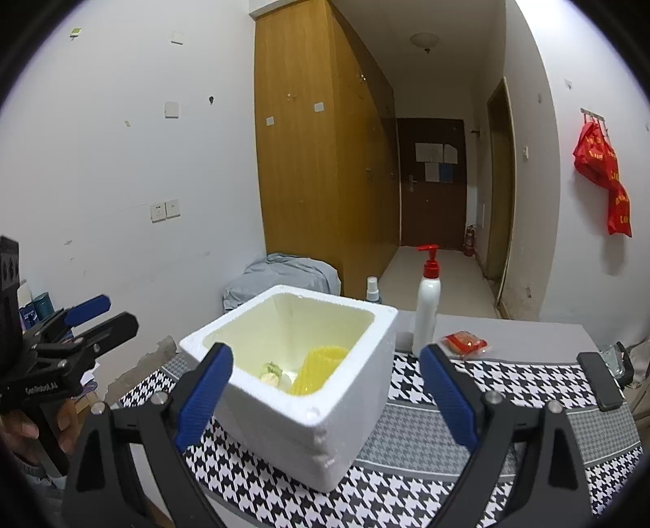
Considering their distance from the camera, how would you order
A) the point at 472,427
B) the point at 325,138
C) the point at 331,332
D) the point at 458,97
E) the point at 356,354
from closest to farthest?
the point at 472,427, the point at 356,354, the point at 331,332, the point at 325,138, the point at 458,97

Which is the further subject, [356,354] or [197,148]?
[197,148]

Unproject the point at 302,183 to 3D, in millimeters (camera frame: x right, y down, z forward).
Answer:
(-145, -580, 1483)

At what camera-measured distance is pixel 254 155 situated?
151.1 cm

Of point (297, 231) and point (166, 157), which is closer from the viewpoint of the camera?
point (166, 157)

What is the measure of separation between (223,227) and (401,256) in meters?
2.61

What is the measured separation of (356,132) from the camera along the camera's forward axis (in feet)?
5.26

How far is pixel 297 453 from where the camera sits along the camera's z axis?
17.3cm

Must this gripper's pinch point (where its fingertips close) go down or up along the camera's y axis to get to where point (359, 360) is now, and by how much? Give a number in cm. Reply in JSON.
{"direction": "down", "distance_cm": 3.3}

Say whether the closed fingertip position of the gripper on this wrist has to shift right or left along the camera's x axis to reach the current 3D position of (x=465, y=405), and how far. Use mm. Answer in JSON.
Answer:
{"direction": "right", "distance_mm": 47}

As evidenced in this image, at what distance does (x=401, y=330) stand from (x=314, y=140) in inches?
50.23

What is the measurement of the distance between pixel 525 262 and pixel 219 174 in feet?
6.75

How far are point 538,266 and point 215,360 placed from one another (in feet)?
5.49

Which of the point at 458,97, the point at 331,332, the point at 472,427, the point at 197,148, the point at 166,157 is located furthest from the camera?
the point at 458,97

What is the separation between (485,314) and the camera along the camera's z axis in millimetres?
1799

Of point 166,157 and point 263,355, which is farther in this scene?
point 166,157

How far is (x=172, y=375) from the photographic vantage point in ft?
1.27

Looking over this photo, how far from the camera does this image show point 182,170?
3.407 ft

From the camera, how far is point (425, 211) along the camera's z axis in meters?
3.51

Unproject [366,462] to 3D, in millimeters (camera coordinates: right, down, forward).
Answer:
(49, 226, 237)

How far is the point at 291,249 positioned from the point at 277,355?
1.39 m

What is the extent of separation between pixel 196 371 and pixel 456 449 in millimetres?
320

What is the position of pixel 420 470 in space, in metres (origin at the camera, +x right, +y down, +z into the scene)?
(0.113, 0.231, 0.213)

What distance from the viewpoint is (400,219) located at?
12.178ft

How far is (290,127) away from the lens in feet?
4.48

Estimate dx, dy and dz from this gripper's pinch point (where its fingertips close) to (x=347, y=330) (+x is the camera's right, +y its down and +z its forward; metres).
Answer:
(0.025, 0.029, 0.169)

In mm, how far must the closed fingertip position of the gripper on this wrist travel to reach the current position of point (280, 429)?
96
